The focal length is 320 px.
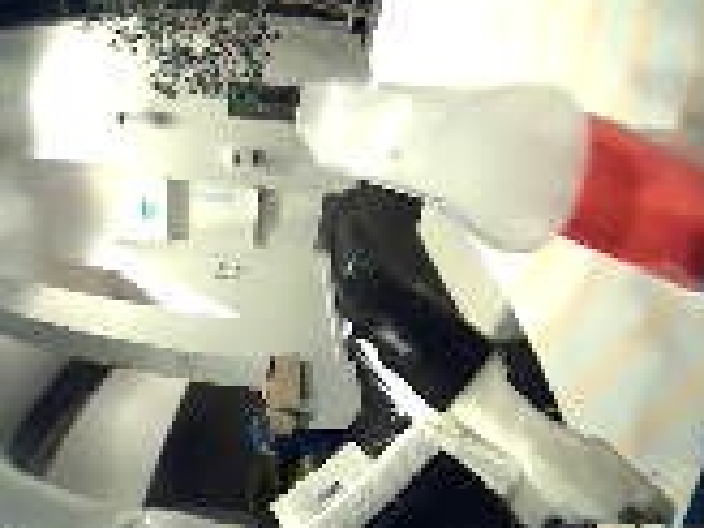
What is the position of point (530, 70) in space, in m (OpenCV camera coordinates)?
(0.228, -0.215, 0.334)

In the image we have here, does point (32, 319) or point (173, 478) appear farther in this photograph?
point (173, 478)

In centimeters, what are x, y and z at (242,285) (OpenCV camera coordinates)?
(-134.5, 29.6, 393.6)

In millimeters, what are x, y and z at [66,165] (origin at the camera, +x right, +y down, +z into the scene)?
(-3125, -1011, 2581)

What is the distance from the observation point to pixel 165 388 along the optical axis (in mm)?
3939

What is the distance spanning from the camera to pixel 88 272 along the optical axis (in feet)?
10.981

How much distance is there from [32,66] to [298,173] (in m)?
3.160

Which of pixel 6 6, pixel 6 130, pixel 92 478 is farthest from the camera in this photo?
pixel 92 478

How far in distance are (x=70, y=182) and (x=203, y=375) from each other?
8.835 ft

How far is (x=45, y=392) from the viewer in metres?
3.202

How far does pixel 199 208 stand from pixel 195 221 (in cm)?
18.1

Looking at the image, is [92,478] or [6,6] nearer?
[6,6]

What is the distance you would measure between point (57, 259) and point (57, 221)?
60.4 centimetres

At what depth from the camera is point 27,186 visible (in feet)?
8.334

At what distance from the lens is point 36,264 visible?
3062 mm

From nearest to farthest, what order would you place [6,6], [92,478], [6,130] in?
1. [6,6]
2. [6,130]
3. [92,478]

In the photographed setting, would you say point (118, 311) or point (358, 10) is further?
point (118, 311)

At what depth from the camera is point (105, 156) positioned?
8.584 feet

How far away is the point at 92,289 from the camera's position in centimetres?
342.9

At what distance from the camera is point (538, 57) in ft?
1.036

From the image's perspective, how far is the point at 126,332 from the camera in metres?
2.846

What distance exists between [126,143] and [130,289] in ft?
6.478

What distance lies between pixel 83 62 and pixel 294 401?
147.13 inches
